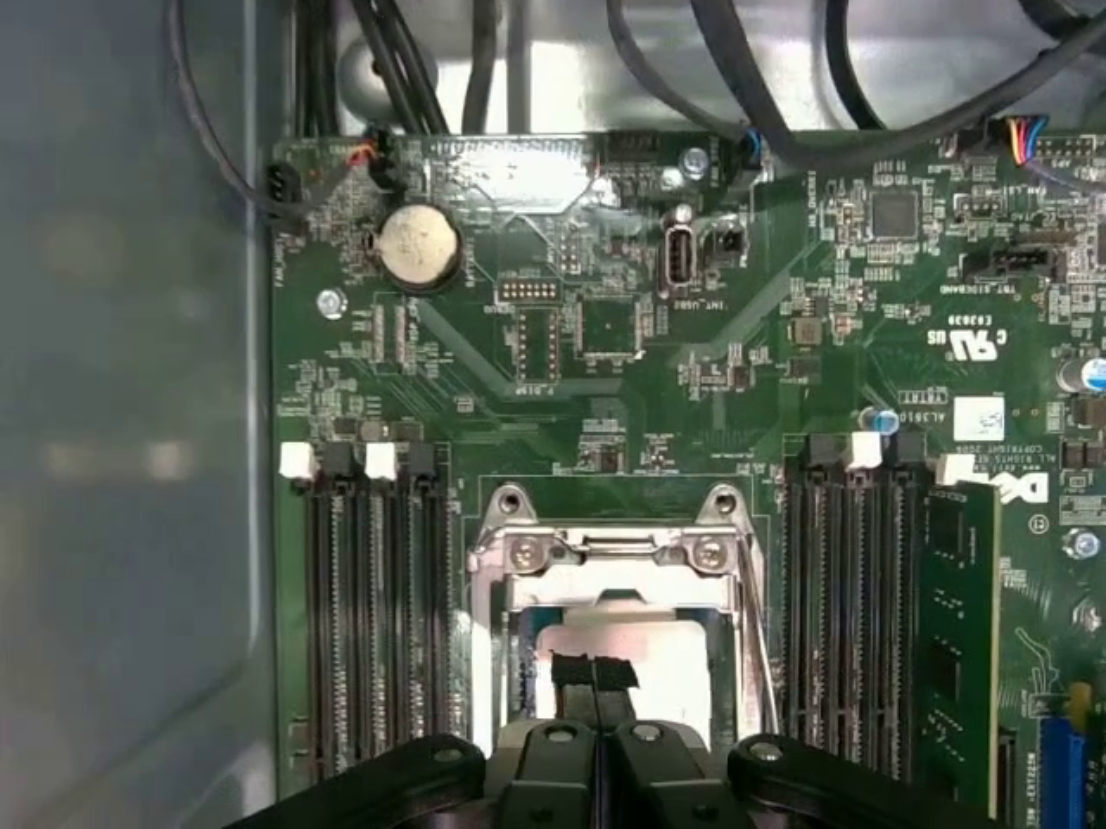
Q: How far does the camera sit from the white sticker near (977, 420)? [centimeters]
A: about 18 centimeters
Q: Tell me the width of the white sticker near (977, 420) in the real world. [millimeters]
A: about 13 millimeters
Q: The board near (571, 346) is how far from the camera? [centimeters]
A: about 18 centimeters
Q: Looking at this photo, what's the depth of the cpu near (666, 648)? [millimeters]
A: about 172 millimeters
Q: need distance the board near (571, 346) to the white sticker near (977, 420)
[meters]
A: about 0.11 meters
